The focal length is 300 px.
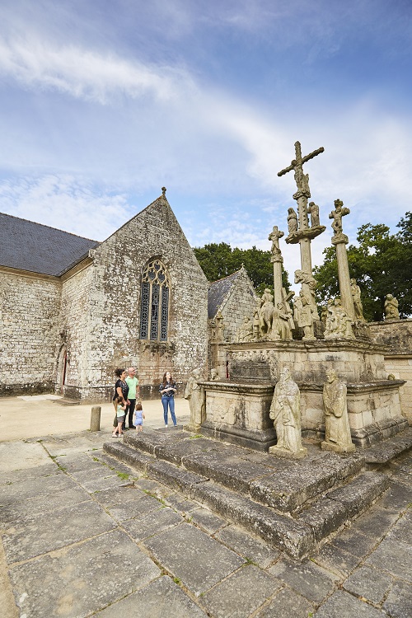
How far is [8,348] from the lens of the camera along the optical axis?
1457 cm

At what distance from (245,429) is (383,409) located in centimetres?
265

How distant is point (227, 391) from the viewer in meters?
5.18

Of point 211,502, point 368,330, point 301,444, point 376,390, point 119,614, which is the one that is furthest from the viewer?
point 368,330

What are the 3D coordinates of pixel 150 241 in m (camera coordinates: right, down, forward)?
(-2.92, -3.52, 15.68)

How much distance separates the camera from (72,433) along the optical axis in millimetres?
7133

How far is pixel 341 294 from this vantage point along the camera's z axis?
6.34 metres

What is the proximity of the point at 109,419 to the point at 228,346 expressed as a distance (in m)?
4.93

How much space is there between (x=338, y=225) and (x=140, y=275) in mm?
10430

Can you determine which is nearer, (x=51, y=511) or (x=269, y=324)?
(x=51, y=511)

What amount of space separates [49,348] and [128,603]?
1596 cm

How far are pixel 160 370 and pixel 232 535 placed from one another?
1271 cm

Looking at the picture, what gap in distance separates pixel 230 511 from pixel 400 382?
15.8 ft

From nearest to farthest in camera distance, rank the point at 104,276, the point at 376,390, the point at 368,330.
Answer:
the point at 376,390 < the point at 368,330 < the point at 104,276

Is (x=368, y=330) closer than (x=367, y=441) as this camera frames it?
No

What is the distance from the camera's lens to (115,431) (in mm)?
6699

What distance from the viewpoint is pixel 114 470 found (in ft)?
14.5

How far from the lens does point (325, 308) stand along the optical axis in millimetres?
6191

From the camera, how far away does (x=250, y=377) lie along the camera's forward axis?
5.63 meters

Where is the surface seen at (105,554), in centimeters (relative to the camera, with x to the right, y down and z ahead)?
(-81, 198, 241)

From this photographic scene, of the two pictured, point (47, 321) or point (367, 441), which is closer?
point (367, 441)

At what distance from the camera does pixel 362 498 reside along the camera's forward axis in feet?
10.1

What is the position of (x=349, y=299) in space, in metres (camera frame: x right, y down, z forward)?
(3.00, -0.20, 6.24)
